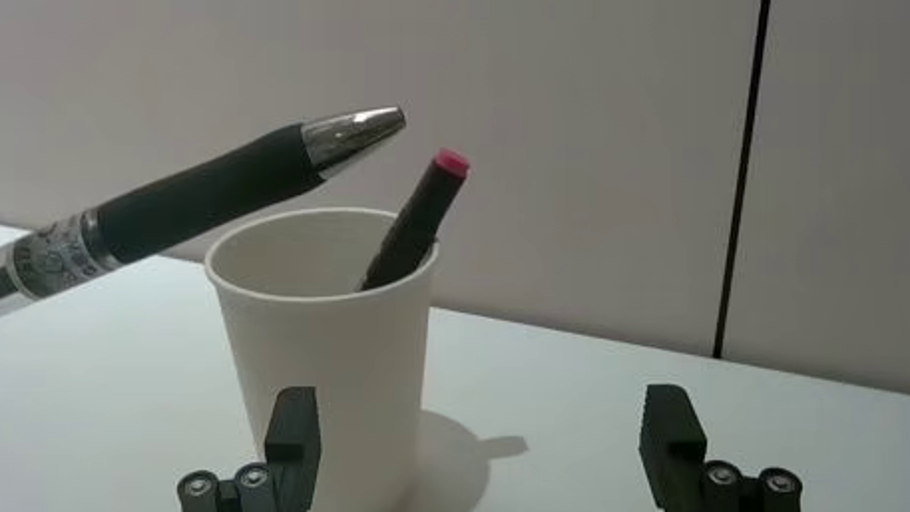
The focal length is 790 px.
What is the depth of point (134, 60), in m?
0.52
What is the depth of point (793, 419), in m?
0.38
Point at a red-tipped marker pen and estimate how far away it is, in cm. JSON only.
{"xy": [413, 234], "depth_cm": 29.6}
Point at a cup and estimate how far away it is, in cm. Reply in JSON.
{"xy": [301, 327], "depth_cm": 26.1}
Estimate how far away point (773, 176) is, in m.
0.39
